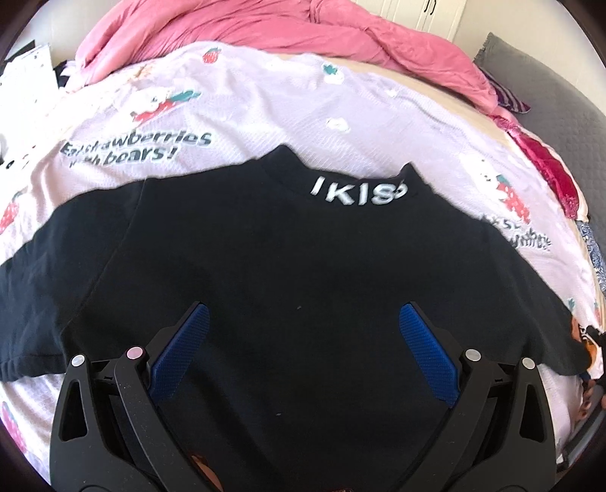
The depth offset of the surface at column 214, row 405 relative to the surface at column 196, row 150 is -11.1 cm.
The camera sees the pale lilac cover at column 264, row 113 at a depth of 24.7 cm.
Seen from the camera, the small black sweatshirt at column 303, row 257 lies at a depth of 16.1 cm.
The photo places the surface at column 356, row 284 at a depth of 15.6 cm.
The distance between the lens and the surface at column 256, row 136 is 22.7 cm.
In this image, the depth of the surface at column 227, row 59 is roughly 36.2 cm.
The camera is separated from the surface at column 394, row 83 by 41.0 cm.
